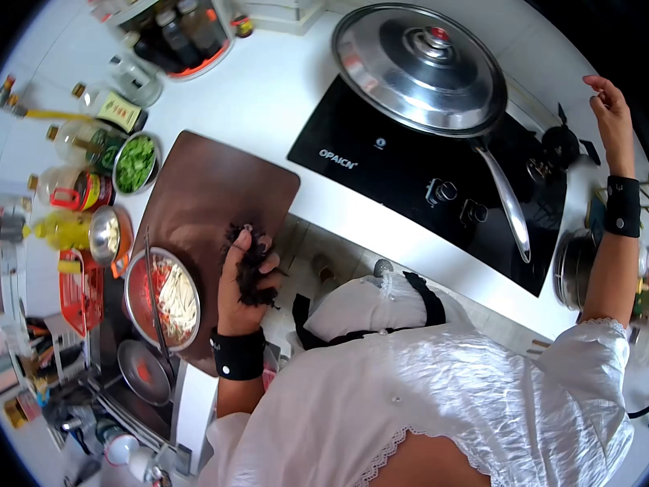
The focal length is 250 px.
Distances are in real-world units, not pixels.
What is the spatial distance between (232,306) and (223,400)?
141 mm

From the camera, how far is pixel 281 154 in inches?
19.25

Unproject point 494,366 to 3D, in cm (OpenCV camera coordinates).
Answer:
(15.0, 11.0, 16.4)

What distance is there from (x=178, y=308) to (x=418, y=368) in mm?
433

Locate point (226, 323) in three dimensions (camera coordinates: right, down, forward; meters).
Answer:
(-0.114, 0.091, 0.261)

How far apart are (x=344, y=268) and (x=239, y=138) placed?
884 millimetres

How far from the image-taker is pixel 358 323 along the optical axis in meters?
0.30

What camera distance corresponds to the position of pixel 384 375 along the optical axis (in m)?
0.18

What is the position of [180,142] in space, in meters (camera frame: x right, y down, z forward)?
(-0.343, -0.238, 0.483)

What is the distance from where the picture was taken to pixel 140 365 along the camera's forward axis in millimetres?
671

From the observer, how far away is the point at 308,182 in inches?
19.29

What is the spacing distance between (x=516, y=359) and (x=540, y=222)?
1105 mm

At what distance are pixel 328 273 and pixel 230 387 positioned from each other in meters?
0.98

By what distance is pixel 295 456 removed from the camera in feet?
0.45

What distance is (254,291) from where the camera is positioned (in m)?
0.26

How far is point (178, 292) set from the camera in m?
0.43

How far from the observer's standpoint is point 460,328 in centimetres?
21.5
